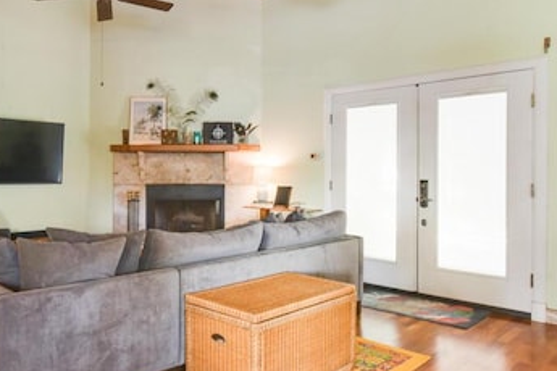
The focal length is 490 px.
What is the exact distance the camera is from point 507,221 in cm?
468

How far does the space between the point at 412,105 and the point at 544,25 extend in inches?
48.2

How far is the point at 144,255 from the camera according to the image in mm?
2561

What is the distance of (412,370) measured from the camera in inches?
125

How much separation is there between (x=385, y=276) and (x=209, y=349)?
321 cm

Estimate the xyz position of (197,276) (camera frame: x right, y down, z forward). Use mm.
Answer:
(-457, 508, 2711)

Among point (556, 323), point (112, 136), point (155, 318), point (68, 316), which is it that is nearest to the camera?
point (68, 316)

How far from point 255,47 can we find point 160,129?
1.69 m

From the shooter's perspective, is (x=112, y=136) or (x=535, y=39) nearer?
(x=535, y=39)

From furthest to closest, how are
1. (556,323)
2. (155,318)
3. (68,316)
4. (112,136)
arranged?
(112,136), (556,323), (155,318), (68,316)

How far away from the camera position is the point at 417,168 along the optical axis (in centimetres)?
518

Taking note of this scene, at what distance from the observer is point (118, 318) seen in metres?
2.31

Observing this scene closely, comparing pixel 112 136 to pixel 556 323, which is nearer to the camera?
pixel 556 323

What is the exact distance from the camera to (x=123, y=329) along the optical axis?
2334mm

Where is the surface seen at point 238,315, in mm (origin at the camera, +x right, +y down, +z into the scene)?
(-204, 624, 2372)

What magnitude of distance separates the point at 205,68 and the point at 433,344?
13.7 ft

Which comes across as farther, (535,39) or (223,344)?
(535,39)

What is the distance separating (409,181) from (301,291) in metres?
2.75

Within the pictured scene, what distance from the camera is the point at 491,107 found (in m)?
4.75

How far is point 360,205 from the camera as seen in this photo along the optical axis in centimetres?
560

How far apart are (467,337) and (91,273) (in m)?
2.87

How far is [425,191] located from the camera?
5.13m

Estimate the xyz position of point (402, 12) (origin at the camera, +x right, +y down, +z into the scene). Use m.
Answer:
(1.20, -1.74, 5.26)
